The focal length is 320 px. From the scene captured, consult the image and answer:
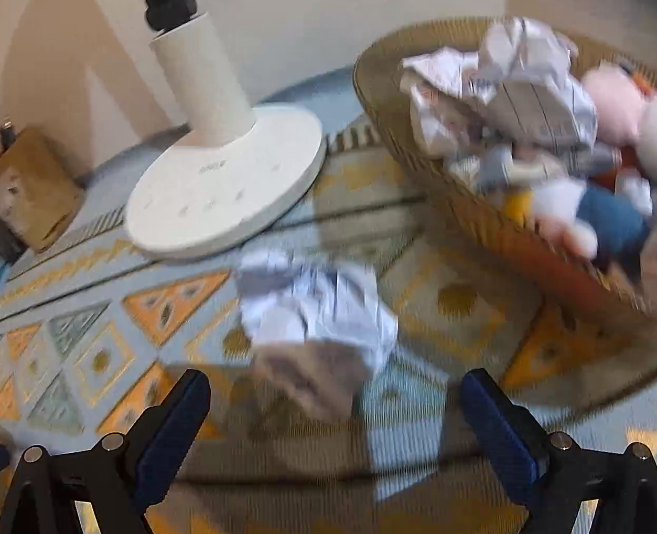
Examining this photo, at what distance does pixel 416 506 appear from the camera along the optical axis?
0.09 meters

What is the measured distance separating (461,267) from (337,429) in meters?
0.09

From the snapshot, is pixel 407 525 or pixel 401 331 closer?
pixel 407 525

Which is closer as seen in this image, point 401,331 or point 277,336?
point 277,336

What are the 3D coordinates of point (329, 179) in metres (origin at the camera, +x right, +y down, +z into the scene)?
(0.001, -0.054, 0.196)

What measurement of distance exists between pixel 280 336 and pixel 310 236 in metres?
0.08

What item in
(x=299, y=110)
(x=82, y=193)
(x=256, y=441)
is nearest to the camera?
(x=256, y=441)

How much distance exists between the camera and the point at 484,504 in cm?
8.2

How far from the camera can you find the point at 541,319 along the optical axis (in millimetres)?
117

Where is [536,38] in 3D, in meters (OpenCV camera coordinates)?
(0.076, -0.086, 0.078)

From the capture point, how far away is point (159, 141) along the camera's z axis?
288mm

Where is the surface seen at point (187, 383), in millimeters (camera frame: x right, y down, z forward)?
(-47, 38, 95)

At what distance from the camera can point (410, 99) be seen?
13.7cm

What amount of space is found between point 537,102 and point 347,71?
224 mm

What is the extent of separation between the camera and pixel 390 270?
149 mm

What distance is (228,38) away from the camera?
0.22m

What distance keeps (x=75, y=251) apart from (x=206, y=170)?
0.524 ft

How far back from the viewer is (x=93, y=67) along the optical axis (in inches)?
8.07

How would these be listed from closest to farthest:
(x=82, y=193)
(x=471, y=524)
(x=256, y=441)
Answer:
1. (x=471, y=524)
2. (x=256, y=441)
3. (x=82, y=193)

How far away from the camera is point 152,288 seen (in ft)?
0.58

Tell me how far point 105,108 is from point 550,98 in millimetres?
361

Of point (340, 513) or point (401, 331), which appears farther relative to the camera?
point (401, 331)

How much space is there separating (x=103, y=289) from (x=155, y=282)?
5.5 centimetres
